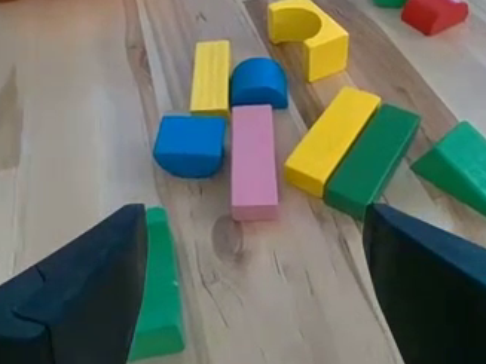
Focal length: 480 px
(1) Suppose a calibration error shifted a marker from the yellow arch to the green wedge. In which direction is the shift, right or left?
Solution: right
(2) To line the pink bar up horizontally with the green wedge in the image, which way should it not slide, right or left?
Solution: left
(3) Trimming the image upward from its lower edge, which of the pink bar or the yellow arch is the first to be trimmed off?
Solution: the pink bar
